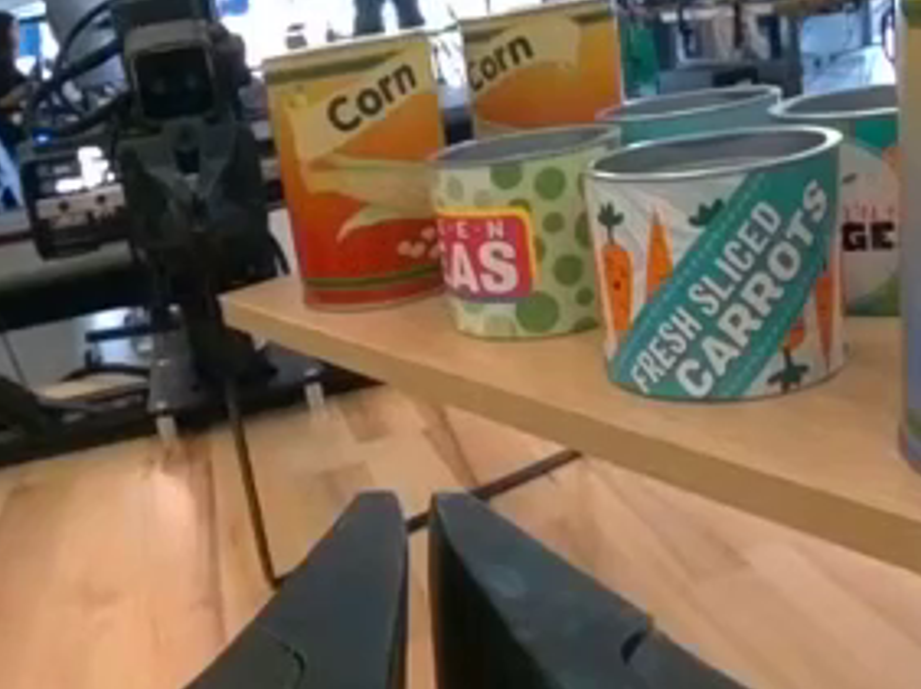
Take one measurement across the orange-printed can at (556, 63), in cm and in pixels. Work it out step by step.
Real span: about 6.2 cm
Endpoints: (468, 75), (620, 56)
Span in pixels = sqrt((620 - 468)^2 + (75 - 56)^2) = 153 px
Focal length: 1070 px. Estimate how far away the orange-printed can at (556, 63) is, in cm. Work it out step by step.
Distance from the camera = focal length * real span / span in pixels = 1070 * 6.2 / 153 = 43.4 cm
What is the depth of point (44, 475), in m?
0.714
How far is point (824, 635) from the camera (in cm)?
40.5
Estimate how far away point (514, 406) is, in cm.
29.1
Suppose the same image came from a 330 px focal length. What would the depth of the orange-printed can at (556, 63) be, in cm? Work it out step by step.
Distance from the camera = focal length * real span / span in pixels = 330 * 6.2 / 153 = 13.4 cm
